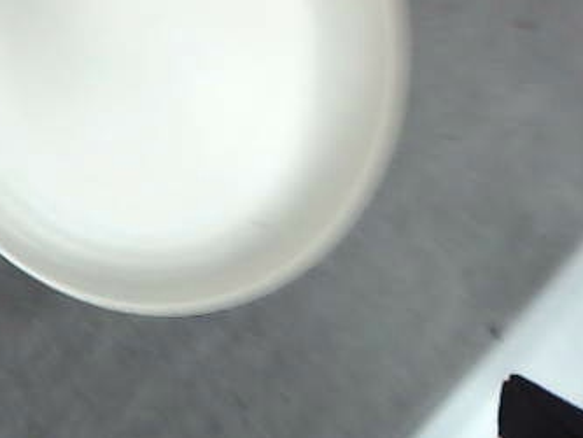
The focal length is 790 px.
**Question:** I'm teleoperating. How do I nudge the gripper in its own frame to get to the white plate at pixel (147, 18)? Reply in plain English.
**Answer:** 2.6cm to the left, 3.1cm up and 22.8cm forward to reach the white plate.

